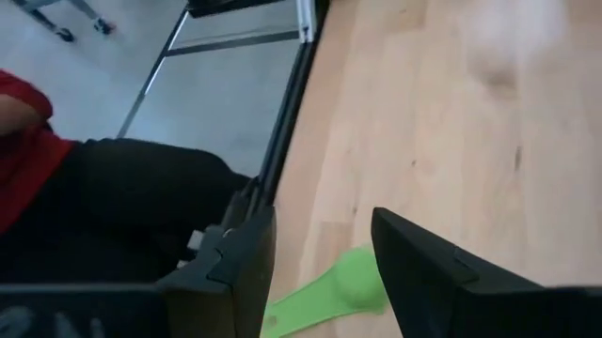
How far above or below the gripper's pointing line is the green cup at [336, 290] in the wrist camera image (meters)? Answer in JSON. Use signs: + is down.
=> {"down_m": 0.142}
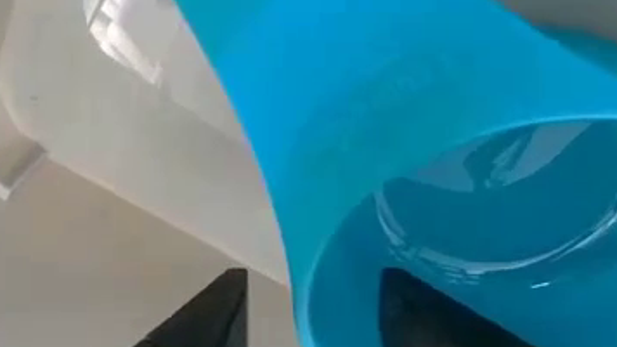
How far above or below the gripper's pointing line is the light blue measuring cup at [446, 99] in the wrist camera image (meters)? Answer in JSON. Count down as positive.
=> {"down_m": -0.040}
